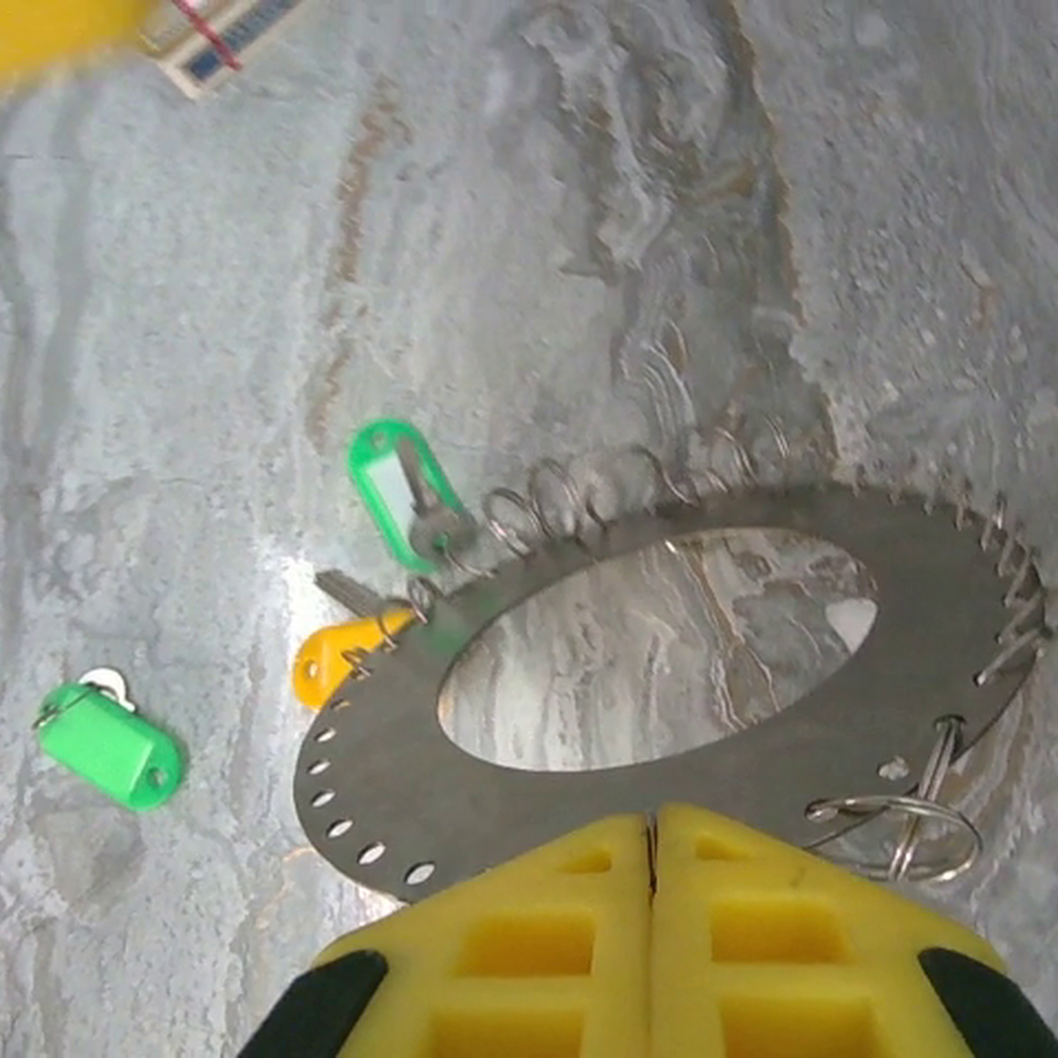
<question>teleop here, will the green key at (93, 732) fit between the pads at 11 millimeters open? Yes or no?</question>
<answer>no</answer>
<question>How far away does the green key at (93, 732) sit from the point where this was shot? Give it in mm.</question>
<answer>238 millimeters</answer>
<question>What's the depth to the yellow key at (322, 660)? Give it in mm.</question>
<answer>234 millimeters</answer>
